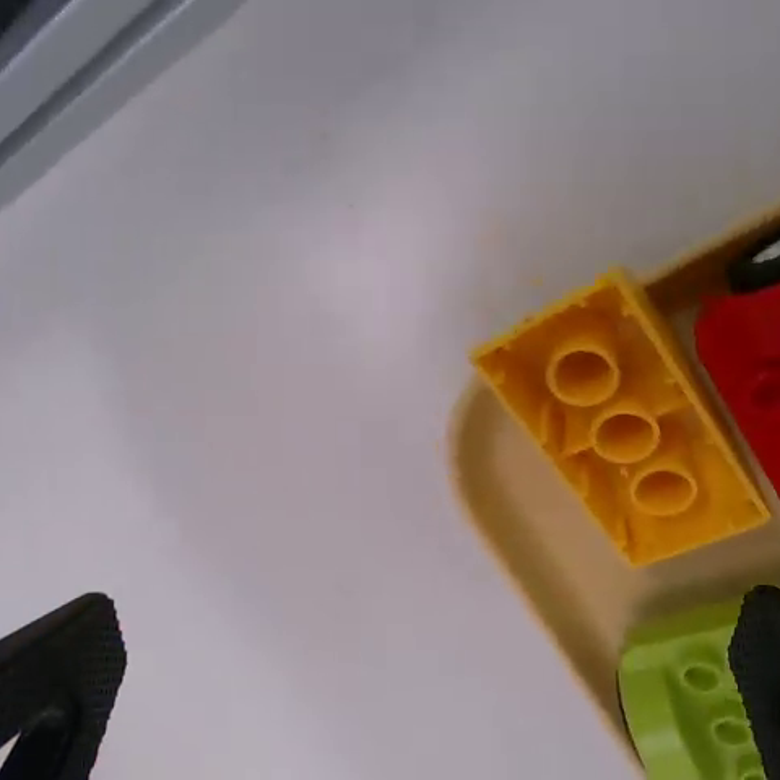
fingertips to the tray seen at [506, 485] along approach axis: 0.065 meters.
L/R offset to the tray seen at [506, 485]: Right 0.020 meters.
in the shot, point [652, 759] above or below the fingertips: Below.
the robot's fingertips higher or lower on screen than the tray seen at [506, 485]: Lower.
